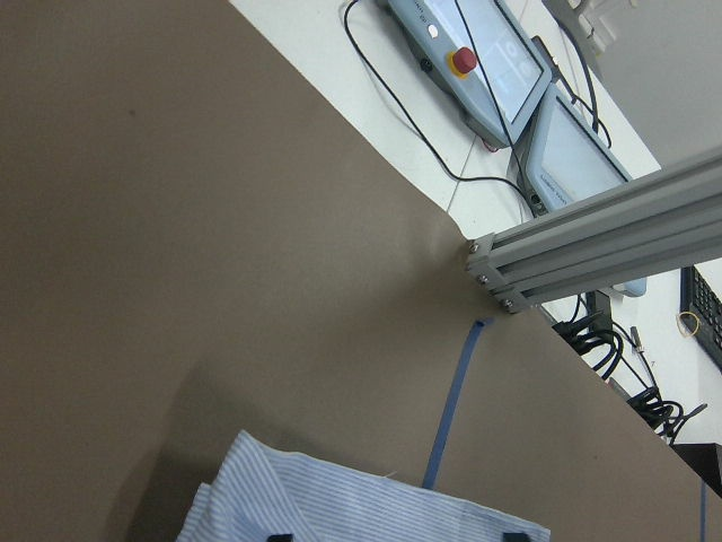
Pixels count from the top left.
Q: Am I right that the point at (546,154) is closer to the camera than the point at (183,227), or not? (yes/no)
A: no
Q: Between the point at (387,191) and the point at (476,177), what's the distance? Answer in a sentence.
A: It comes to 30.0 centimetres.
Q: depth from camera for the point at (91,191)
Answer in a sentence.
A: The camera is 26.0 centimetres from the point at (91,191).
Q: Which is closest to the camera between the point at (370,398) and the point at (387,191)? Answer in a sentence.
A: It's the point at (370,398).
